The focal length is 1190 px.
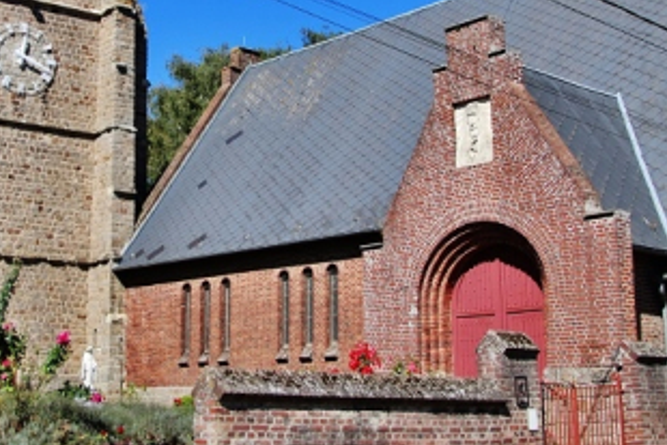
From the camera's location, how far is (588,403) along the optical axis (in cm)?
1672

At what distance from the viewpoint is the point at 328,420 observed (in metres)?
12.5

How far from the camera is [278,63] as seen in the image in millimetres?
33819

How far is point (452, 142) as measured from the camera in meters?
21.0

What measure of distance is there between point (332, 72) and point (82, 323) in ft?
31.4

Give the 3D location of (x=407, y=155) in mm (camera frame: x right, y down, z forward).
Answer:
(1526, -1398, 25133)

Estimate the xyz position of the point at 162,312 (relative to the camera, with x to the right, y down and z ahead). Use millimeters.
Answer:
(-4290, 2265, 29956)

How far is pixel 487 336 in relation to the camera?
15.1 meters

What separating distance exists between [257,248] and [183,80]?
29275 mm

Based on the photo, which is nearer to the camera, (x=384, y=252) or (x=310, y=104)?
(x=384, y=252)

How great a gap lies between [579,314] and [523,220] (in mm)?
1771

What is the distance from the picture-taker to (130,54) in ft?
109

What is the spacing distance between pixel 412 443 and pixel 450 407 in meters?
0.75

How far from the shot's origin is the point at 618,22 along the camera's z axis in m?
25.6

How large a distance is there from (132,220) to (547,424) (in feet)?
59.7

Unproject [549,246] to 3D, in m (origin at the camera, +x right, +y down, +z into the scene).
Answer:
(3.37, 0.35, 19.40)

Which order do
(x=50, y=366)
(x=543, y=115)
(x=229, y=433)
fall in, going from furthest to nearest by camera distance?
(x=543, y=115) > (x=50, y=366) > (x=229, y=433)

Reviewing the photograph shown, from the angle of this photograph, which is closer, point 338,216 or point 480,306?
point 480,306

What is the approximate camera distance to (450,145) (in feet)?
68.9

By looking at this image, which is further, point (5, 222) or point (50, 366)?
point (5, 222)

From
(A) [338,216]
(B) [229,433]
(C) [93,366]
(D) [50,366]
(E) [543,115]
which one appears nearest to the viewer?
(B) [229,433]

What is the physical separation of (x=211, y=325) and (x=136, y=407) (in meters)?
12.0

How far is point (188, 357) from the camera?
2878 cm
